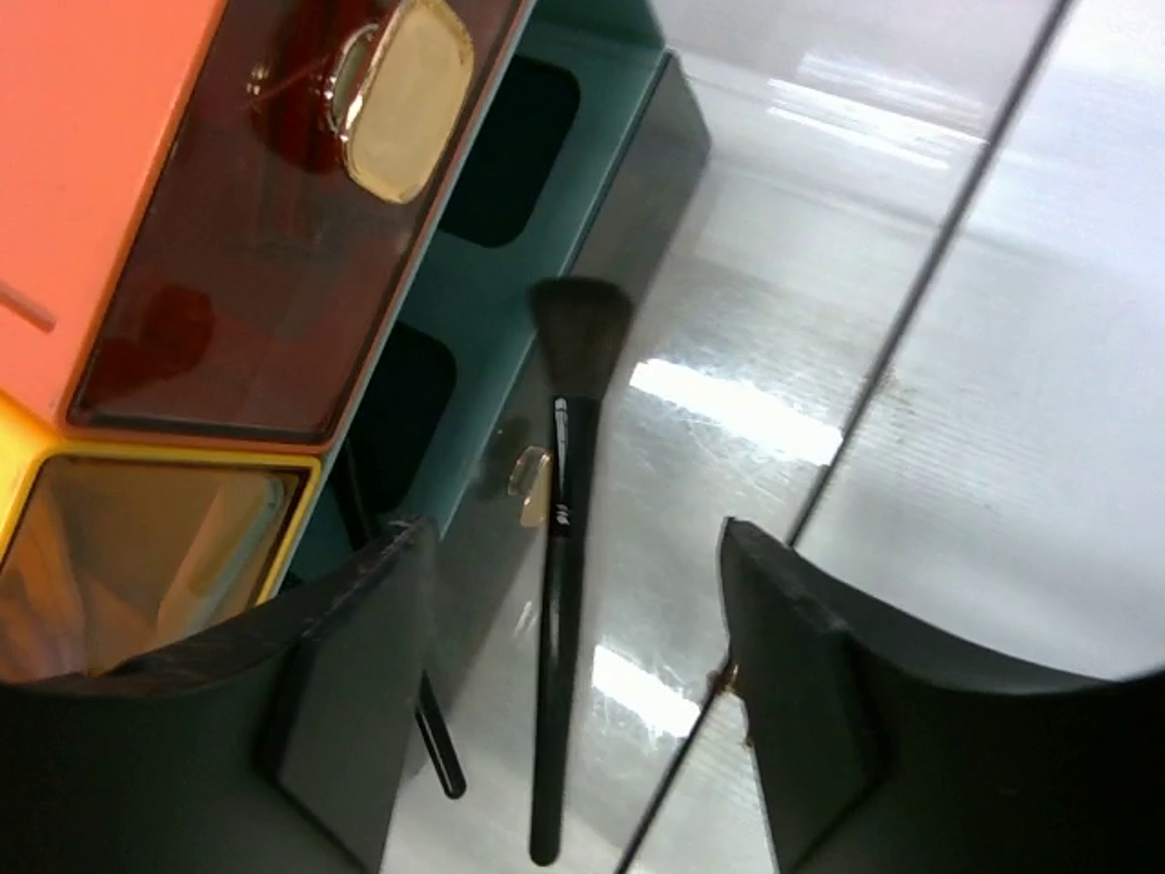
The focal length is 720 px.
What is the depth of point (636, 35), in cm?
24.2
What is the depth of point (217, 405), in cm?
14.8
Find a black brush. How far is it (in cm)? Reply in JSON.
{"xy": [579, 314], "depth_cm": 23.4}
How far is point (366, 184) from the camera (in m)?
0.139
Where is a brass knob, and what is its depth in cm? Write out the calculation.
Location: (528, 483)
Endpoints: (526, 527), (530, 447)
Size in pixels = sqrt((530 - 526)**2 + (527 - 447)**2) = 80 px
Real size ~ 3.4 cm
Distance = focal length * real size / size in pixels = 720 * 3.4 / 80 = 30.6 cm
